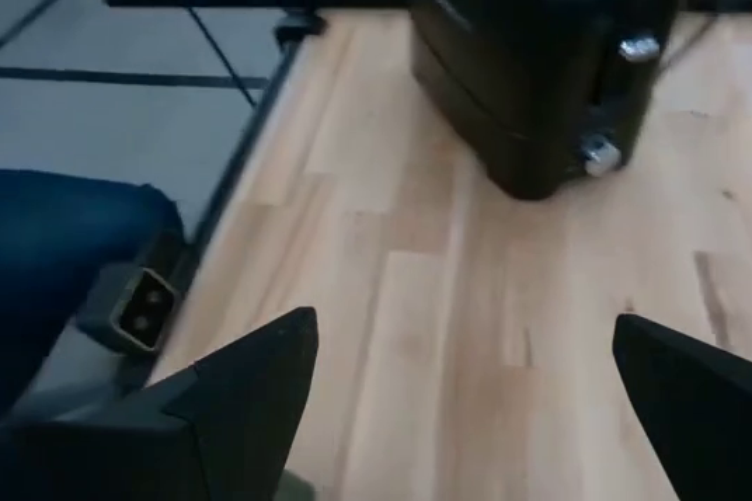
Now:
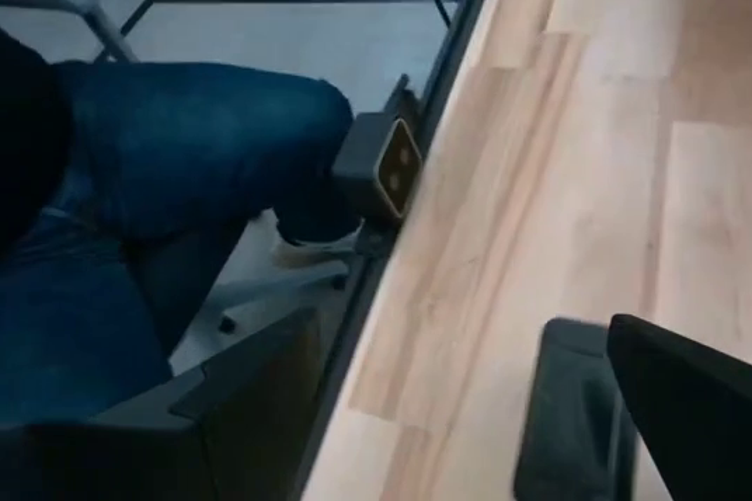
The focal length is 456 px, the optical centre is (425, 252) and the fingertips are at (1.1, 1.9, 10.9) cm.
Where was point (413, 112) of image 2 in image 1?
[181, 244]
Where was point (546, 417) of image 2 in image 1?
out of view
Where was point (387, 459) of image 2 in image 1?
out of view
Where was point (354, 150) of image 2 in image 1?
[99, 299]
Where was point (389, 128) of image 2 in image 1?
[134, 277]
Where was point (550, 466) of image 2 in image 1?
out of view
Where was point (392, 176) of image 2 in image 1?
[137, 318]
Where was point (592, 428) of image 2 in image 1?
out of view
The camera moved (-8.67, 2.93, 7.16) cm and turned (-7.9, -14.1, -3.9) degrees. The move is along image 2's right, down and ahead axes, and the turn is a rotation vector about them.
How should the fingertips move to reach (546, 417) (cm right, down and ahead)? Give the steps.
In image 1: out of view, so can't triangulate
Estimated depth ≈ 13.0 cm
Right of the camera = (x − centre x) × depth / focal length = (546 − 425) × 13.0 / 456 = 3.4 cm
Down from the camera = (y − centre y) × depth / focal length = (417 − 252) × 13.0 / 456 = 4.7 cm
Offset = (right, down, depth) − fingertips = (3.4, 4.7, 13.0) − (1.1, 1.9, 10.9) = (2.3, 2.8, 2.1) cm
Between the fingers? no
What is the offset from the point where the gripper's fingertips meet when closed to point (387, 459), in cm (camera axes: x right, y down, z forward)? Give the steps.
In image 1: out of view, so can't triangulate
Estimated depth ≈ 21.2 cm
Right of the camera = (x − centre x) × depth / focal length = (387 − 425) × 21.2 / 456 = -1.8 cm
Down from the camera = (y − centre y) × depth / focal length = (459 − 252) × 21.2 / 456 = 9.6 cm
Offset = (right, down, depth) − fingertips = (-1.8, 9.6, 21.2) − (1.1, 1.9, 10.9) = (-2.9, 7.7, 10.3) cm
Between the fingers? no
